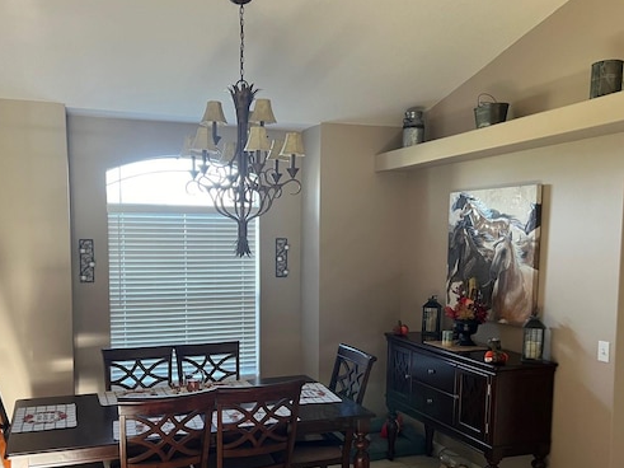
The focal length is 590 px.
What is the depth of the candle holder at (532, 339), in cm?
359.0
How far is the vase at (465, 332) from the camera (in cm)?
402.3
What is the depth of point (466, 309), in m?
3.941
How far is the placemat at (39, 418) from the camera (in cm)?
323.1
